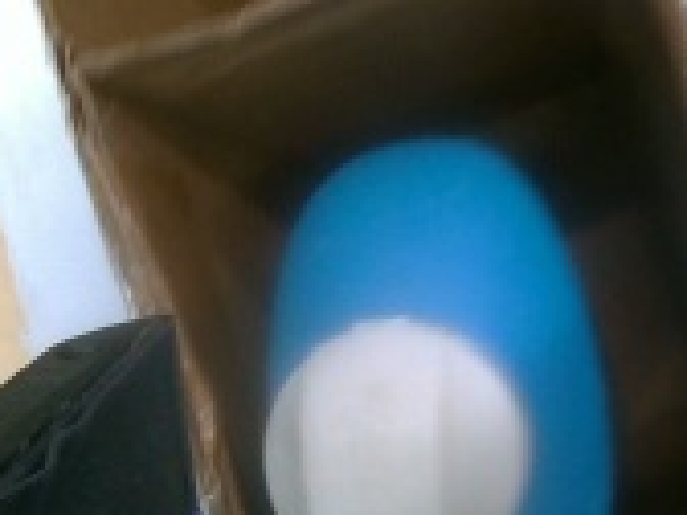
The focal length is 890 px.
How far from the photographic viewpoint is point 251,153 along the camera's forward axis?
0.205 meters

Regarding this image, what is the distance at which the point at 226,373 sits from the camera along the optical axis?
167 millimetres

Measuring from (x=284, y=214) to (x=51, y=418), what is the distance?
5.93 inches

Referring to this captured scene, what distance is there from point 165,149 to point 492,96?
0.105 m

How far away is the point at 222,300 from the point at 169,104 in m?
0.038

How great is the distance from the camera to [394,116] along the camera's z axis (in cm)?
22.2

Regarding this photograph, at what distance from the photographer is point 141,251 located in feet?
0.509

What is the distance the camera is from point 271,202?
0.222m

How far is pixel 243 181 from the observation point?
8.26 inches

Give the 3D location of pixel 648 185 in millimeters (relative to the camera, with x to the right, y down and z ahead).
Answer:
(97, -23, 272)

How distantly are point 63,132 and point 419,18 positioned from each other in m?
0.211

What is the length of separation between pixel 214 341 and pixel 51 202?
0.665 feet

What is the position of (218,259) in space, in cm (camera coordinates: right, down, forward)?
(-2.4, 0.1, 18.3)

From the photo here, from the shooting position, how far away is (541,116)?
0.946 ft

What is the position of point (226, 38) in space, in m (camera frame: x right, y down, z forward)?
(-0.018, -0.036, 0.154)

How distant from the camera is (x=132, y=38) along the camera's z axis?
0.182 metres

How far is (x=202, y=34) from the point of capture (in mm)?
152
